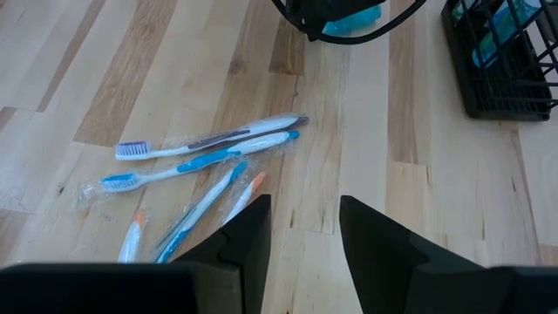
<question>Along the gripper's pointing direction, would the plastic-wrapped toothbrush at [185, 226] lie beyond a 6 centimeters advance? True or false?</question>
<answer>true</answer>
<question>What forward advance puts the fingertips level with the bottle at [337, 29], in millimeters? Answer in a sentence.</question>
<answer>The remaining forward travel before the fingers are even with the bottle at [337, 29] is 259 millimeters.</answer>
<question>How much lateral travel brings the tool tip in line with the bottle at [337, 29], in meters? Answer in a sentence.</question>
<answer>The TCP must translate sideways to align with the bottle at [337, 29], by 0.06 meters to the right.</answer>
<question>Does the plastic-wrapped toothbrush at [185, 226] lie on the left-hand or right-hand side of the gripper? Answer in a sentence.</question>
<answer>To center on the plastic-wrapped toothbrush at [185, 226], the arm must translate left.</answer>
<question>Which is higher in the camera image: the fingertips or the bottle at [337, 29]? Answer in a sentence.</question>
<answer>In the camera image, the bottle at [337, 29] appears higher than the fingertips.</answer>
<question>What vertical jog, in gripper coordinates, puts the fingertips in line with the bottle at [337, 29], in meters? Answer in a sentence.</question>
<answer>For the arm to point straight at the bottle at [337, 29], its up/down shift in the gripper's own frame is 0.08 meters up.</answer>
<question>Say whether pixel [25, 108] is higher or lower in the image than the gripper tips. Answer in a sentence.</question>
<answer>In the image, pixel [25, 108] appears higher than the gripper tips.</answer>
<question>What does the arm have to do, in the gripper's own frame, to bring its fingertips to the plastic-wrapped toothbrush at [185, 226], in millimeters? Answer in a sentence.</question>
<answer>In the end effector's own frame, reaching the plastic-wrapped toothbrush at [185, 226] takes a move of 90 millimeters to the left, 84 millimeters down and 109 millimeters forward.</answer>
